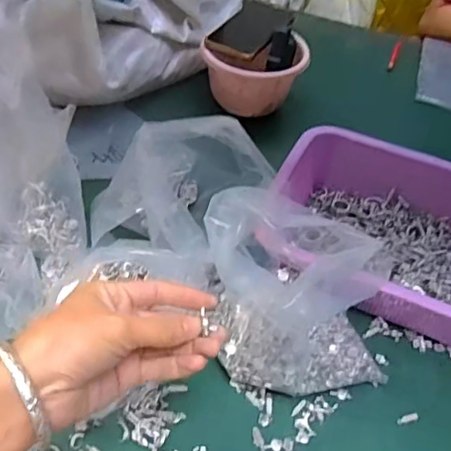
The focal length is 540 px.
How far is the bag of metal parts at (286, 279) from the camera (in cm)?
48.2
